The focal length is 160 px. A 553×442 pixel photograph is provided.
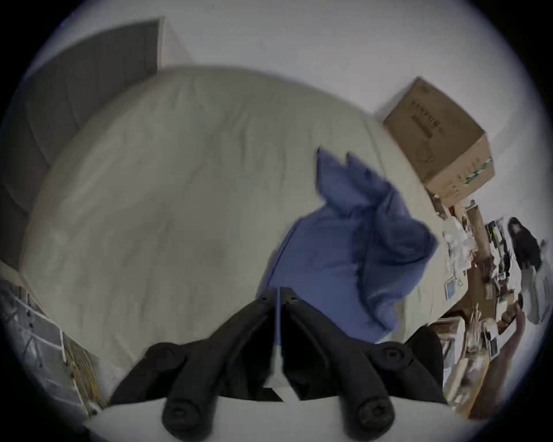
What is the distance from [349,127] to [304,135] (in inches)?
12.13

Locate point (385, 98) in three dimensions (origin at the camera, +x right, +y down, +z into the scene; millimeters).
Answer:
(729, -829, 725)

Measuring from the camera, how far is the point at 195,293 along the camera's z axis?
18.7 centimetres

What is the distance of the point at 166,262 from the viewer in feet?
0.625

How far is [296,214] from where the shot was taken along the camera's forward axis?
0.945ft

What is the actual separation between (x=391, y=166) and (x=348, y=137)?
8.71 inches

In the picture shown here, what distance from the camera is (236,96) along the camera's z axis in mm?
445

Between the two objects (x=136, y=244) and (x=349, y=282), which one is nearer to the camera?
(x=136, y=244)

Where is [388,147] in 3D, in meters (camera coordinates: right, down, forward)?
(0.557, -0.370, 0.642)

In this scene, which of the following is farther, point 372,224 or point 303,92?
point 303,92

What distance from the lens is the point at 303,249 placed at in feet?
0.859

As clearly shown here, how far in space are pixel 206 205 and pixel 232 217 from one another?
4.8cm

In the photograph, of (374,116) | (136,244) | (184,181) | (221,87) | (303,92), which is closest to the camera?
(136,244)

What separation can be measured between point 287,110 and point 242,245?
1.582 ft

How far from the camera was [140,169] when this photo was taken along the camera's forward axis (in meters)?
0.235

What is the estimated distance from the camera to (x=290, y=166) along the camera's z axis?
340 mm

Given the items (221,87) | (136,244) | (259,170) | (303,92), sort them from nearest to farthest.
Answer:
(136,244), (259,170), (221,87), (303,92)

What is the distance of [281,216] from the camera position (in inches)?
10.90

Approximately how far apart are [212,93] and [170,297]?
23.99 inches

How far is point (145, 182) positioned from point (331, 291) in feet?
1.240

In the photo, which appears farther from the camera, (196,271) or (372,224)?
(372,224)

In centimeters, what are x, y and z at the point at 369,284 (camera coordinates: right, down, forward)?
(17.0, 11.6, 25.6)

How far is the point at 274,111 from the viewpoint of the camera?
445mm
